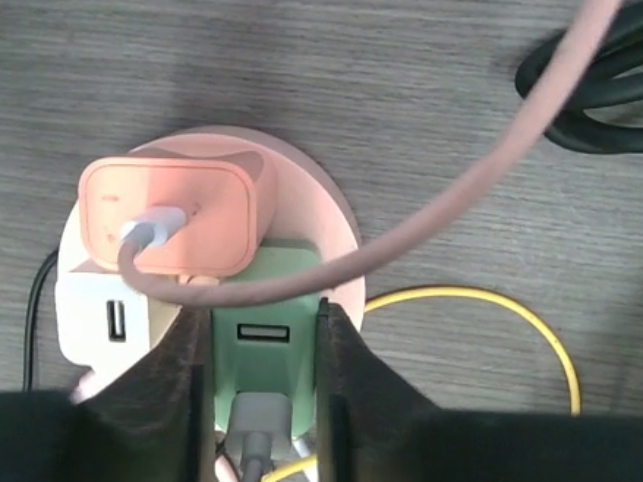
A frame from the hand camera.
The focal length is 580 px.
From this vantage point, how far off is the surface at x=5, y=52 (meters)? 0.195 m
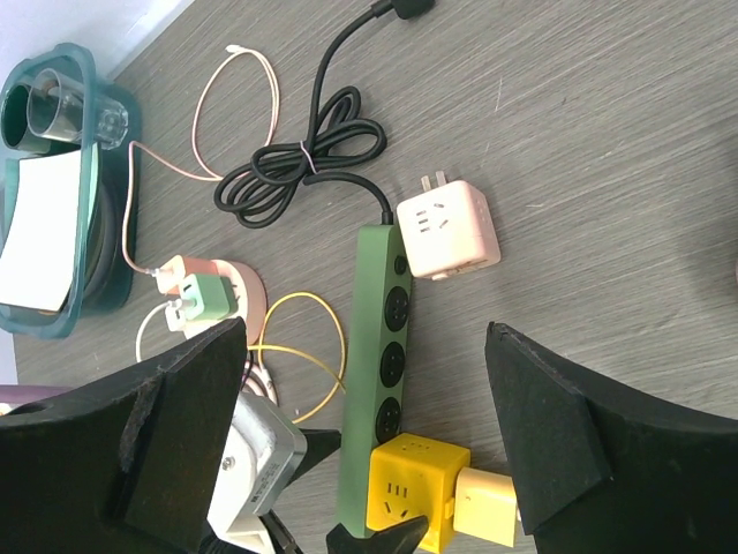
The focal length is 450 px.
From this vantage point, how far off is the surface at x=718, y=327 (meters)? 0.280 m
